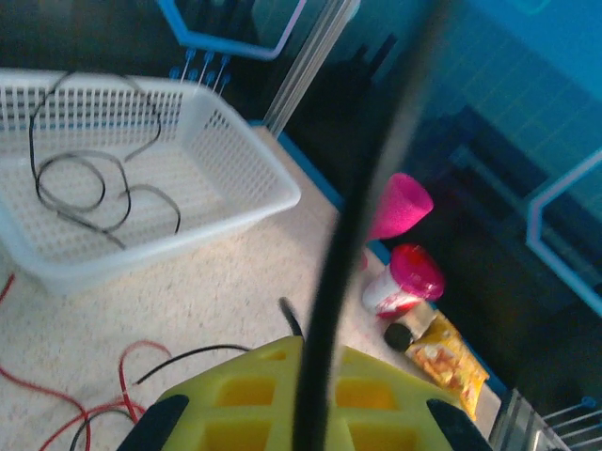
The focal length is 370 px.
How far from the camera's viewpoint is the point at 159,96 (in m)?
0.528

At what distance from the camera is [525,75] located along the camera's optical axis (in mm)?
545

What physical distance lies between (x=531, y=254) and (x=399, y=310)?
23.8 cm

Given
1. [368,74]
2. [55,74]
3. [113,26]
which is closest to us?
[55,74]

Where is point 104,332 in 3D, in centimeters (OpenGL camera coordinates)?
(-19.9, -10.9, -36.8)

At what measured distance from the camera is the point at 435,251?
27.21 inches

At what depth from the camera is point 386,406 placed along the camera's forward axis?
6.8cm

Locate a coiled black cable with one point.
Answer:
(80, 184)

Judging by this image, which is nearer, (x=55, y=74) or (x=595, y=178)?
(x=55, y=74)

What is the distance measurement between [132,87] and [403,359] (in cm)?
55.4

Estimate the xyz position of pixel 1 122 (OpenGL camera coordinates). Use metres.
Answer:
(-0.333, 0.114, -0.403)

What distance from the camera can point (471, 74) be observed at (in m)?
0.591

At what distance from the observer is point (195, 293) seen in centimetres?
45.1

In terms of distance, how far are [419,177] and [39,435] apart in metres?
0.636

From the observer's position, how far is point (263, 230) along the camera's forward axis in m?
0.590

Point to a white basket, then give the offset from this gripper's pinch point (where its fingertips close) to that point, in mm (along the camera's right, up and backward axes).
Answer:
(230, 164), offset (-110, 128, -478)

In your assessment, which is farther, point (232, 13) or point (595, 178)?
point (232, 13)

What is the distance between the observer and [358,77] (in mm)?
716

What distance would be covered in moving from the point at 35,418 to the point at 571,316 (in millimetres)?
701
